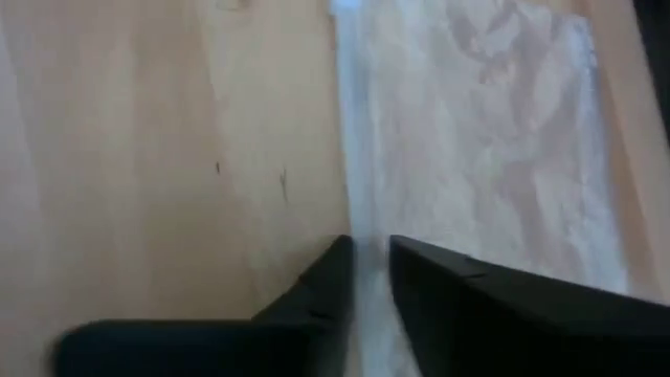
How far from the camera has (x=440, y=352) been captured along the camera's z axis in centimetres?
6.9

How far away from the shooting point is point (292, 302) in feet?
0.21

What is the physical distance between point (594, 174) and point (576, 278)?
0.05 metres

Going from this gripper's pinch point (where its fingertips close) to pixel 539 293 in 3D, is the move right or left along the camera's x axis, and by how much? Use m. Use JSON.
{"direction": "right", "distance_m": 0.022}

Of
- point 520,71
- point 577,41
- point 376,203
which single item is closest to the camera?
point 376,203

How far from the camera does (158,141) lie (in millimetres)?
82

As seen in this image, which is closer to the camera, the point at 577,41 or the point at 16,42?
the point at 16,42

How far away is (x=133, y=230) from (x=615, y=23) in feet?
0.85

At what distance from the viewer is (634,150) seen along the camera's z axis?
7.47 inches

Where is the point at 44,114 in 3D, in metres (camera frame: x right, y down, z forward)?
(-0.064, -0.017, 0.074)

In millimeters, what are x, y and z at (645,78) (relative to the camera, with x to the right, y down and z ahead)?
(188, -69, 205)

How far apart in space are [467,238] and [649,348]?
0.289ft

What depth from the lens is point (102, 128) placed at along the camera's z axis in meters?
0.08

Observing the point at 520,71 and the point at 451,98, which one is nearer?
the point at 451,98

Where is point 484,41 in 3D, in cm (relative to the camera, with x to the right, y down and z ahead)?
(6.0, -6.1, 13.8)

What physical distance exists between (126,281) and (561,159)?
0.17 meters

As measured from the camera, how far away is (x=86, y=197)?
0.249 ft

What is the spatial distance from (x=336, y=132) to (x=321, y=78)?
1.7cm

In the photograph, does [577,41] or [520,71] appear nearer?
[520,71]

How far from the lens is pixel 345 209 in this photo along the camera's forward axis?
0.10 m

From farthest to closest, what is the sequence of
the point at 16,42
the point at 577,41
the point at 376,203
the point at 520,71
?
the point at 577,41 → the point at 520,71 → the point at 376,203 → the point at 16,42

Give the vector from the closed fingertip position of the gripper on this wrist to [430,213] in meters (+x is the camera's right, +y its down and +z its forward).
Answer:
(0.021, -0.011, 0.006)

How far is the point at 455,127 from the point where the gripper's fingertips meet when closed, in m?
0.06

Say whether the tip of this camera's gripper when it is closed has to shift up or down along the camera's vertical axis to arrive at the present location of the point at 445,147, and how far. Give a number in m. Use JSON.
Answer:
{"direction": "up", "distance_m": 0.034}

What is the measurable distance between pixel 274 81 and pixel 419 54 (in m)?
0.06

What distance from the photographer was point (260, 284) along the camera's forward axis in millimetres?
88

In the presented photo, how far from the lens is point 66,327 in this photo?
0.236 ft
